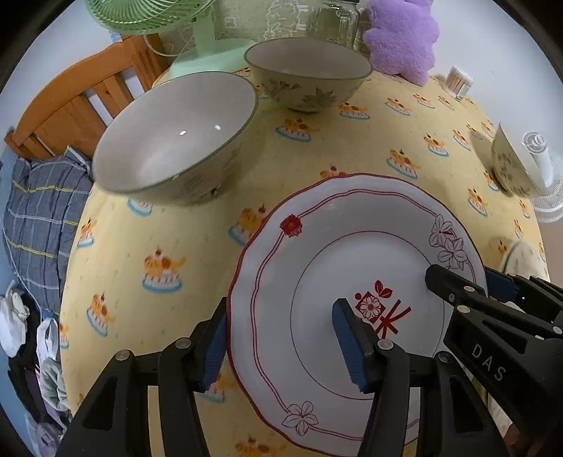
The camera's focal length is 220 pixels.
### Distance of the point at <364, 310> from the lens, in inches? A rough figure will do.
Maybe 5 inches.

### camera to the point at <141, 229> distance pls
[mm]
Maybe 157 millimetres.

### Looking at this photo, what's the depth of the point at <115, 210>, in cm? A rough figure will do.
Its depth is about 16 centimetres.

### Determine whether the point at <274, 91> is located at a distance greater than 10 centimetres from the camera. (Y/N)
Y.

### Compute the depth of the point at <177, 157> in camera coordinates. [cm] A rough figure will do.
The point at <177, 157> sits about 16 centimetres away.

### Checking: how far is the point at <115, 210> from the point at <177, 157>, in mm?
About 83 millimetres.

